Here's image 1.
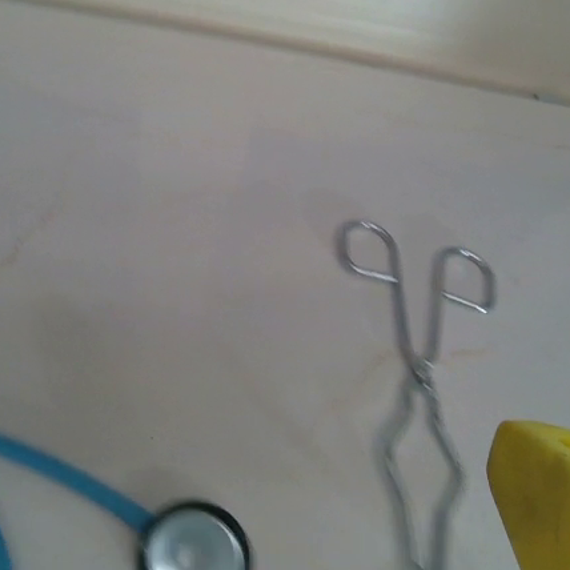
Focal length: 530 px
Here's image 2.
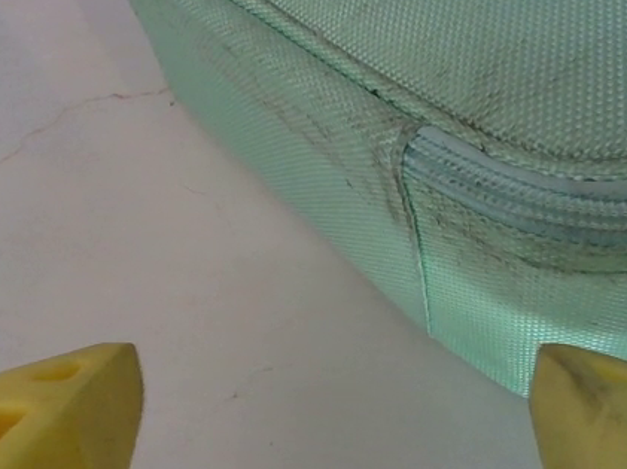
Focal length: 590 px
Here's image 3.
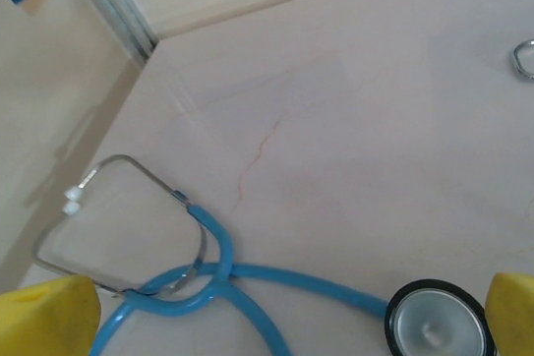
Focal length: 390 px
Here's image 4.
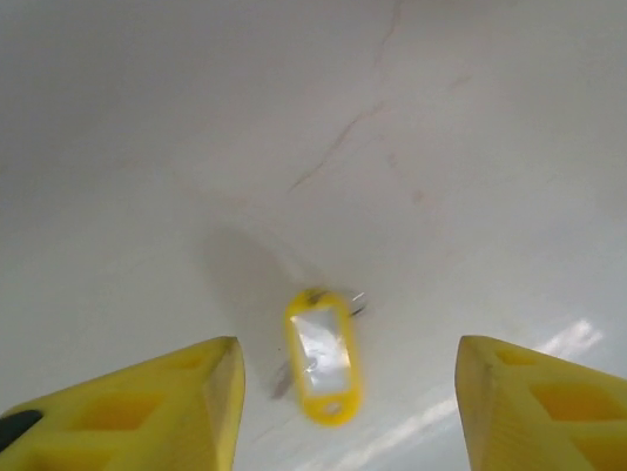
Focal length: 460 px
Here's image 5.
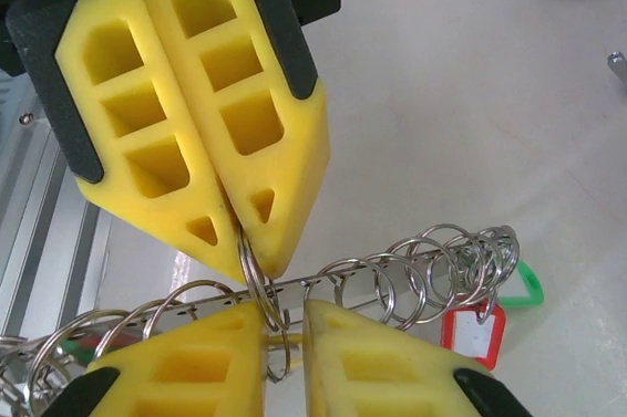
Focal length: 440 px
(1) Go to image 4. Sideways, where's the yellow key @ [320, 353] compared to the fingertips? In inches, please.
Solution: 0.4 to the left
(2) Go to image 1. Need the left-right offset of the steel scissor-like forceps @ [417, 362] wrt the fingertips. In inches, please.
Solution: 4.2 to the right
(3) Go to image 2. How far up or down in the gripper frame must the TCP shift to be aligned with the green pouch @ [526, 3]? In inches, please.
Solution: 1.9 up
